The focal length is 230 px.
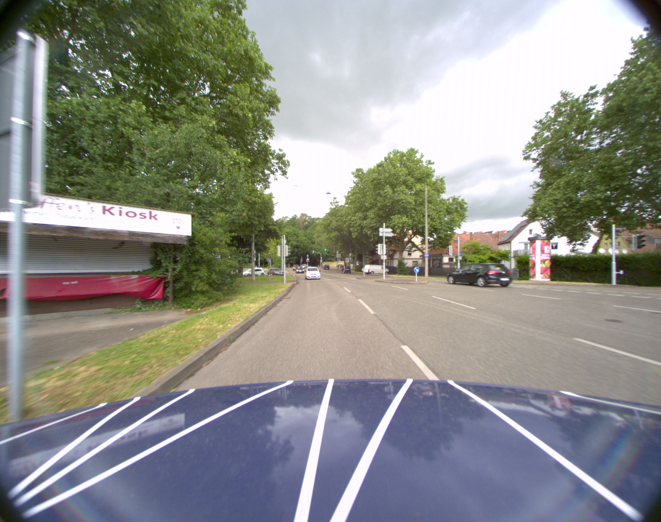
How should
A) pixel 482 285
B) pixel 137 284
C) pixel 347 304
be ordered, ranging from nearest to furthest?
pixel 137 284 < pixel 347 304 < pixel 482 285

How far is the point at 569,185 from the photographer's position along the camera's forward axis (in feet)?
62.5

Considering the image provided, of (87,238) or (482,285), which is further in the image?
(482,285)

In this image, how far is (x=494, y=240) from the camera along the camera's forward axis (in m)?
57.4

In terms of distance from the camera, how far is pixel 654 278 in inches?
918

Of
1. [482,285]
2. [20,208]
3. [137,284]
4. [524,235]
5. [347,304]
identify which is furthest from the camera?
[524,235]

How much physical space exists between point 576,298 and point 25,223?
14.8 metres

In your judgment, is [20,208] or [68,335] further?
[68,335]

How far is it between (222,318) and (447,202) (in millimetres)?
34925

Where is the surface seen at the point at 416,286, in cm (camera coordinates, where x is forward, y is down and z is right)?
(1529, 153, 558)

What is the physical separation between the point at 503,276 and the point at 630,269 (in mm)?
25186

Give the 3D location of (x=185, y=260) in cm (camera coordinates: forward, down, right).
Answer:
(731, -10, -462)

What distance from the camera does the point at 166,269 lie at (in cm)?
668

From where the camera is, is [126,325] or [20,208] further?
[126,325]

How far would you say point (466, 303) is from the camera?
28.7ft

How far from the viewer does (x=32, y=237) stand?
462 centimetres

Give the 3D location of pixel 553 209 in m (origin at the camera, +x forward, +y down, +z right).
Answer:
(18.02, -4.23, 17.19)

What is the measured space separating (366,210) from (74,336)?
3588 centimetres

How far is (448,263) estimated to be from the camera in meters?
40.8

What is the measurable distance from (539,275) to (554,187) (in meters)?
8.11

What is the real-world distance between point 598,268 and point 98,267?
40165 mm

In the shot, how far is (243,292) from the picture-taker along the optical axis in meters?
13.5

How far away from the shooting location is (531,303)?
8568 millimetres
